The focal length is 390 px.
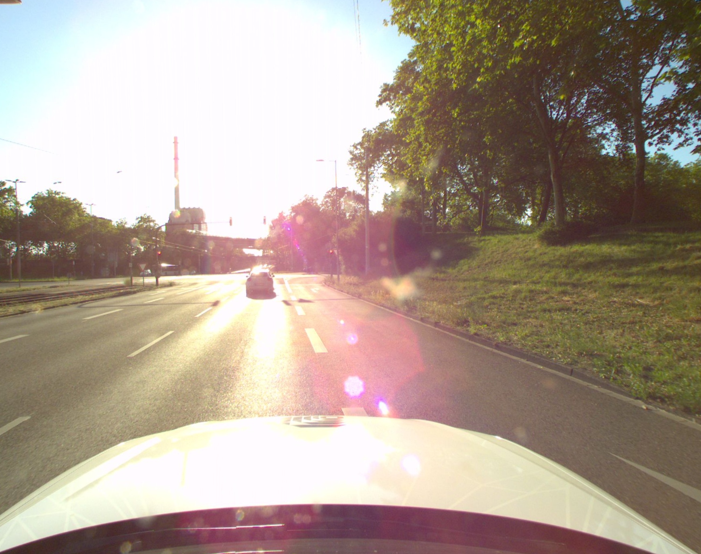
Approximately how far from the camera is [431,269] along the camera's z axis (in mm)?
25435

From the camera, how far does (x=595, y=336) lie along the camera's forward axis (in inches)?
312

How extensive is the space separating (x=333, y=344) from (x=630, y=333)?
556 centimetres

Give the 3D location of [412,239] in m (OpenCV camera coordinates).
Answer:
(5.80, -3.62, 38.83)

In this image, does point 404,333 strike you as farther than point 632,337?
Yes

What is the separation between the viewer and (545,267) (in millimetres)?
17037

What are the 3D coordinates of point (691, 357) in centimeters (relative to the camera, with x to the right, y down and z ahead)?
(507, 118, 656)

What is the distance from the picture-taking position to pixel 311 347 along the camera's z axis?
7619 mm

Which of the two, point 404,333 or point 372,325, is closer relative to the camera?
point 404,333

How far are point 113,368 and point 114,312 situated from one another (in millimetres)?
9454

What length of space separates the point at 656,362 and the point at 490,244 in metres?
20.8

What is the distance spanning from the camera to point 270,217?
37.0m

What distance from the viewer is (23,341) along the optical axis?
7895 millimetres

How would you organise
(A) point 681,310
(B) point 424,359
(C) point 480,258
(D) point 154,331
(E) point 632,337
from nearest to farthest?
(B) point 424,359
(E) point 632,337
(A) point 681,310
(D) point 154,331
(C) point 480,258

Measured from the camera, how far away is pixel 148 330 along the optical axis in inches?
377

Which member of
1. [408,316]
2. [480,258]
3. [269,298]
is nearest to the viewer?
[408,316]

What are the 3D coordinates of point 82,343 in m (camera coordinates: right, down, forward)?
(-5.73, 1.40, 7.77)

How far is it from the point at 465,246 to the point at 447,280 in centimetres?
939

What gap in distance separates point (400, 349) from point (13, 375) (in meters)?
6.31

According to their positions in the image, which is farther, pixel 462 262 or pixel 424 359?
pixel 462 262

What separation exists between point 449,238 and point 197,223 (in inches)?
886

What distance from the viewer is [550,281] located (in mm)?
14418

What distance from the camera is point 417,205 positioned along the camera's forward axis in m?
46.6
